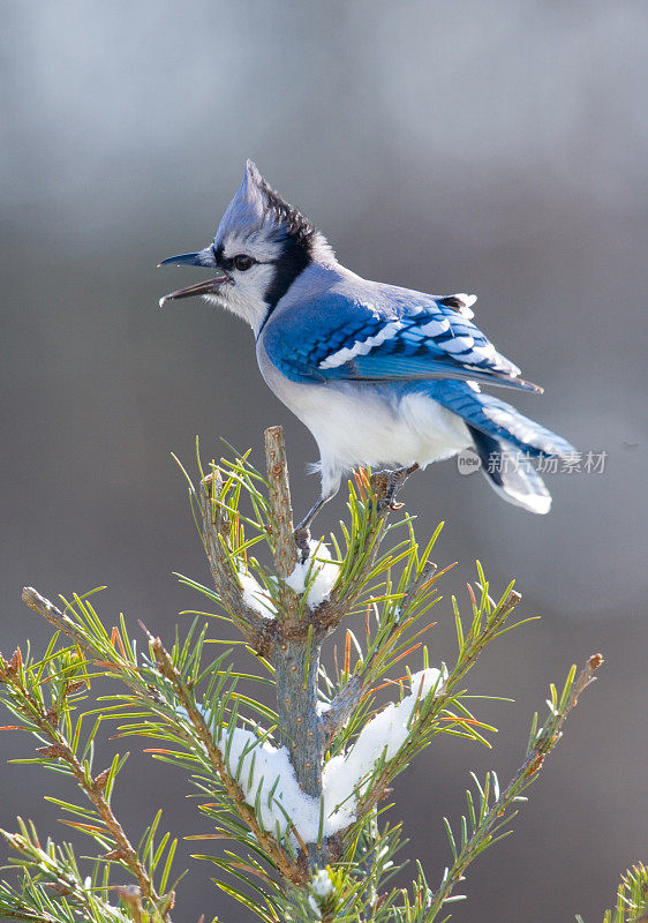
the blue jay camera range:
81.0 cm
